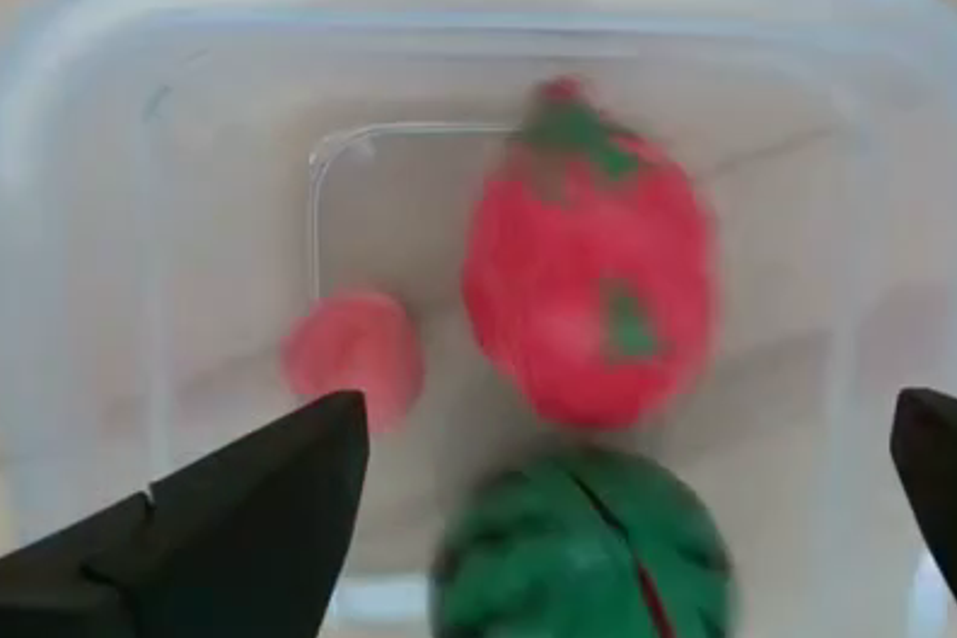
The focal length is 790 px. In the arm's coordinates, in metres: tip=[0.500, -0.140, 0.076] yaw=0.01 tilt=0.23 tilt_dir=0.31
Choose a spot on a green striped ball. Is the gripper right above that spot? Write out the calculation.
Green striped ball: pixel (578, 583)
Spot straight below the gripper: (595, 369)
Gap right in the picture ~ -0.002 m
Gap up in the picture ~ -0.042 m
Picture right, in the arm's axes = (cos(yaw), sin(yaw)) = (cos(0.01), sin(0.01)) = (1.000, 0.010)
Picture up, in the arm's axes = (-sin(yaw), cos(yaw)) = (-0.010, 1.000)
Move = gap right * picture right + gap up * picture up = -0.002 * (1.000, 0.010) + (-0.042) * (-0.010, 1.000) = (-0.002, -0.042) m
New position = tip + move = (0.500, -0.140) + (-0.002, -0.042) = (0.498, -0.182) m
Distance to move = sqrt((-0.002)**2 + (-0.042)**2) = 0.042 m
Lined up (within 0.02 m)? 0.042 >= 0.02, so no
